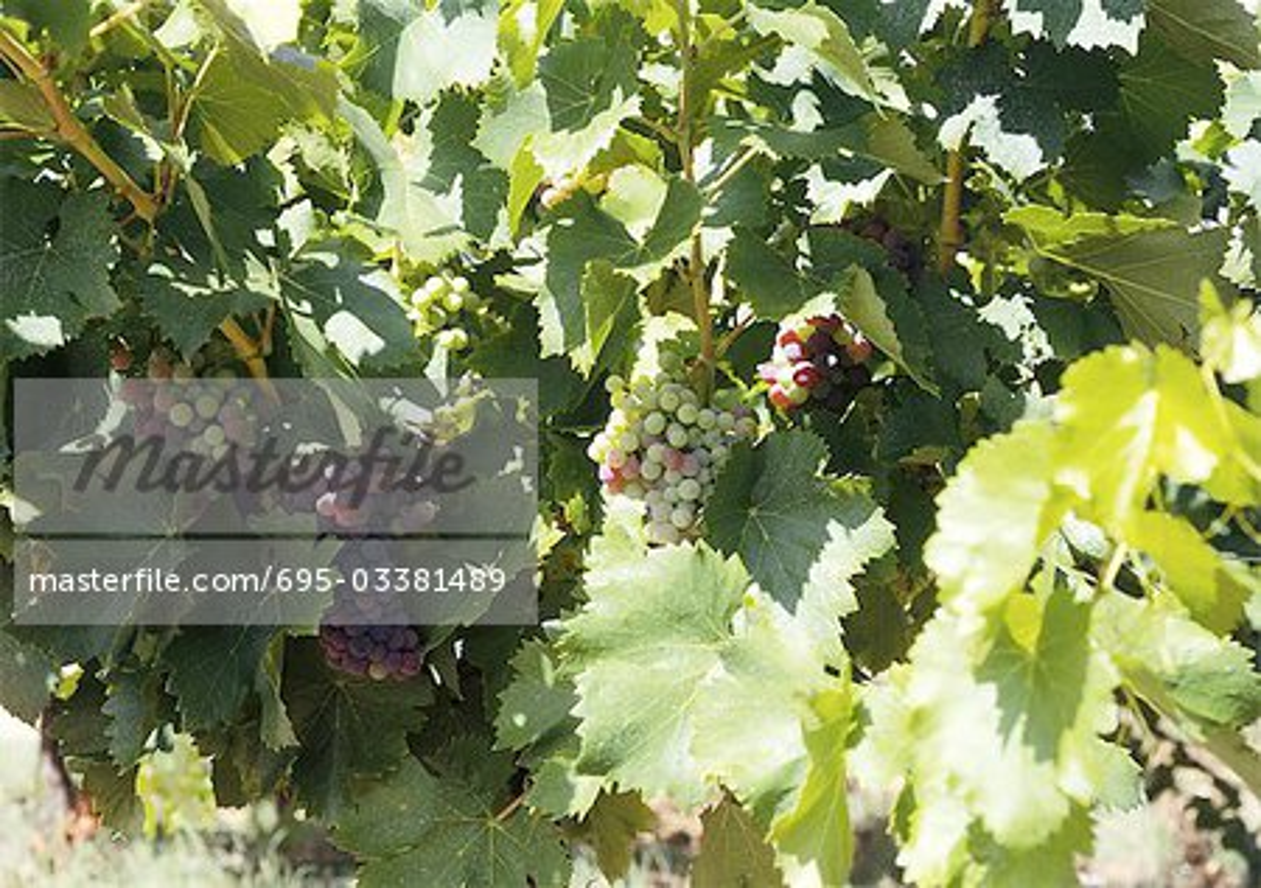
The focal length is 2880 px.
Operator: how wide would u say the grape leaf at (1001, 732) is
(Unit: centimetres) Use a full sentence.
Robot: To grasp the grape leaf at (1001, 732), the gripper must open about 12 centimeters.
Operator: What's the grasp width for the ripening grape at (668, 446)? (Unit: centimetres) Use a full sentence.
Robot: The ripening grape at (668, 446) has a width of 10 centimeters.
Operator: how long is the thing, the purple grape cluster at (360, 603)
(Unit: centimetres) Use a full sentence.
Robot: Lengthwise, the purple grape cluster at (360, 603) comes in at around 15 centimeters.
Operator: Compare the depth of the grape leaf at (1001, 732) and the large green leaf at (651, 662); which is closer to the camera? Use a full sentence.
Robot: Checking the grape leaf at (1001, 732) against the large green leaf at (651, 662), the one with less depth is the grape leaf.
